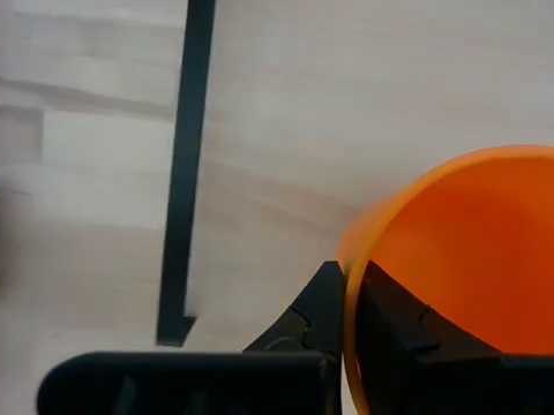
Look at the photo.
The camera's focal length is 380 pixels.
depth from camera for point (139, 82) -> The camera's distance to point (139, 82) comes out to 0.333 m.
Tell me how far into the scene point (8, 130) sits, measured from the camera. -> From the viewpoint of this photo, point (8, 130) is 0.327 m away.
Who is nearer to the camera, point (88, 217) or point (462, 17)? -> Between point (88, 217) and point (462, 17), the one more in the foreground is point (462, 17).
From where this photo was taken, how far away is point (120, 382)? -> The camera sees point (120, 382) at a depth of 0.036 m.
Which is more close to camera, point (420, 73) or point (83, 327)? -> In this photo, of point (420, 73) and point (83, 327), the one closer to the camera is point (420, 73).
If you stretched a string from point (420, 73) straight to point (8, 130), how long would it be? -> A straight line from point (420, 73) to point (8, 130) would be 0.330 m long.
